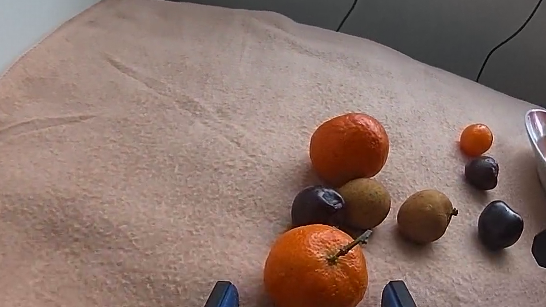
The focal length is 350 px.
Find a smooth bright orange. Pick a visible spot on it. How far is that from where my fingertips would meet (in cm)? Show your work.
Where the fingertips would meet: pixel (309, 290), depth ≈ 13.1 cm
Smooth bright orange: pixel (315, 281), depth ≈ 11.2 cm
Ahead = object depth − fingertip depth = 11.2 − 13.1 = -1.9 cm
Right of the fingertips ≈ 0.2 cm
Down from the fingertips ≈ -0.8 cm
Distance = √(ahead² + right² + down²) = √((-1.9)² + 0.2² + (-0.8)²) = 2.1 cm
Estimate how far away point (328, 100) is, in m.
0.238
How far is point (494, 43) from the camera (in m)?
0.451
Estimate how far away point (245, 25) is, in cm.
28.5
